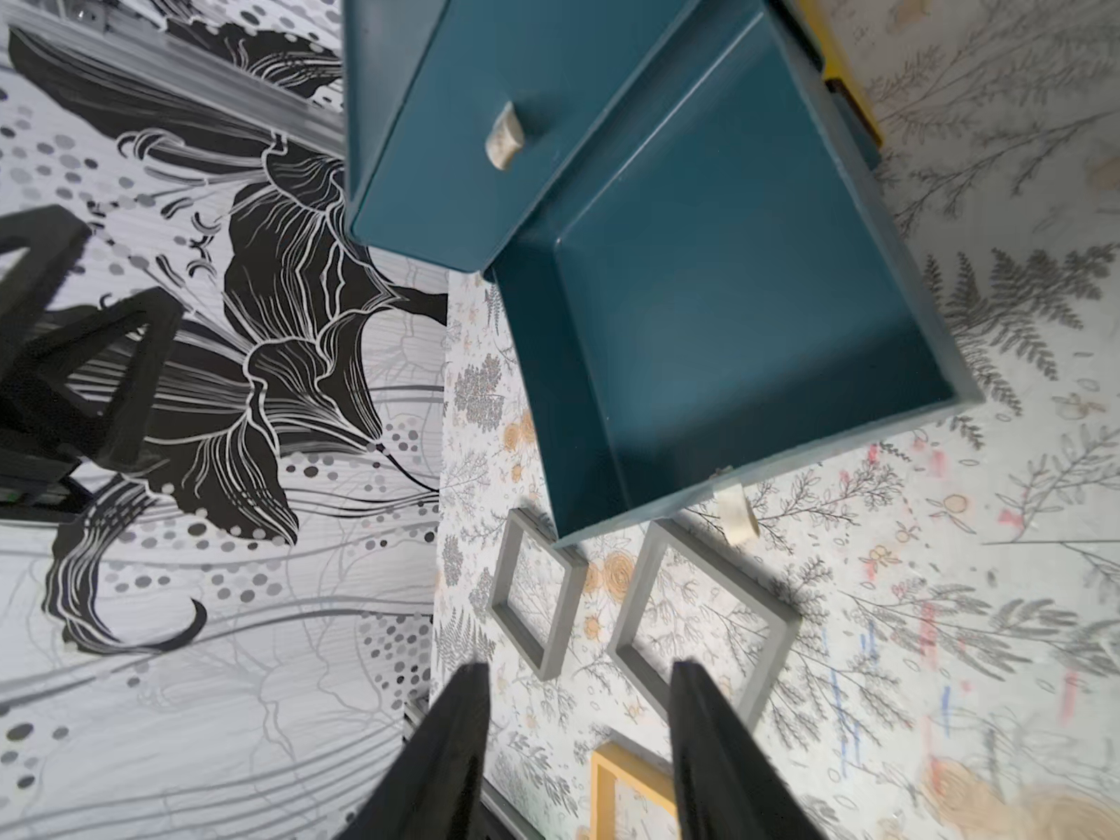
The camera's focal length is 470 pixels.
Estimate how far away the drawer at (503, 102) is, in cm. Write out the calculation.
Real size ≈ 7.1 cm
Opposite edges: (429, 44), (571, 156)
Apparent size = sqrt((571 - 429)^2 + (156 - 44)^2) = 181 px
Depth = focal length * real size / apparent size = 470 * 7.1 / 181 = 18.4 cm
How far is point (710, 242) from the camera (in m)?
0.250
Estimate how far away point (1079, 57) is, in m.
0.203
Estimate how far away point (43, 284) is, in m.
0.176
